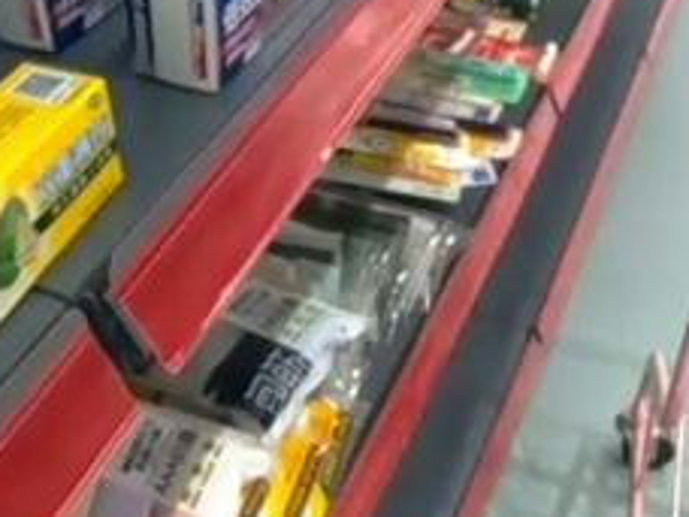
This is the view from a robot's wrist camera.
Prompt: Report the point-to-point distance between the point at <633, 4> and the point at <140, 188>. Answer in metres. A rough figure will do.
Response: 1.89

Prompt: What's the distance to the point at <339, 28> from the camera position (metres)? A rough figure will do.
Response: 0.46

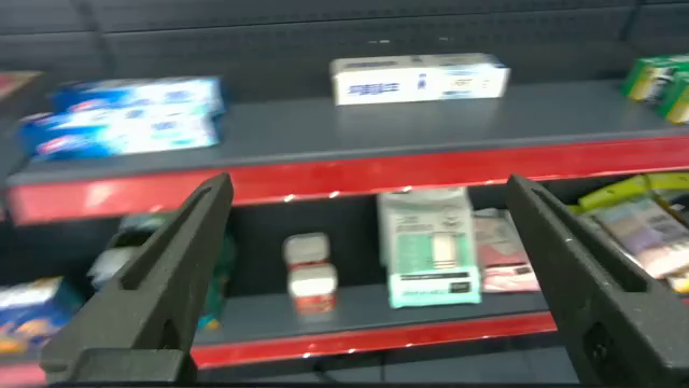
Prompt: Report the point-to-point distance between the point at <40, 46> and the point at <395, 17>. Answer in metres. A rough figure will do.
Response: 0.57

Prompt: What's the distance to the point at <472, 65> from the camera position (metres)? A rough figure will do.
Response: 0.45

